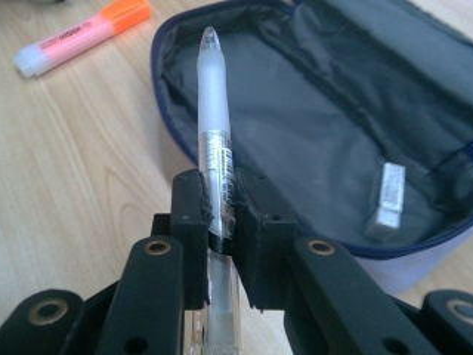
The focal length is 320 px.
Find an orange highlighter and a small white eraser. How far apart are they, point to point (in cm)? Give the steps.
Orange highlighter: at (80, 33), depth ≈ 25.8 cm
Small white eraser: at (388, 200), depth ≈ 17.3 cm
Gap in the image plane ≈ 23.4 cm
Depth gap = 25.8 - 17.3 = 8.5 cm
Straight-line distance = sqrt(gap in the image plane^2 + depth gap^2) = sqrt(23.4^2 + 8.5^2) = 24.9 cm
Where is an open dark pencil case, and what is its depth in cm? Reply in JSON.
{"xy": [351, 111], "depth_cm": 22.4}
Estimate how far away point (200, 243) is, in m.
0.08
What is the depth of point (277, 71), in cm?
24.3
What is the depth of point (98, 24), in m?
0.26
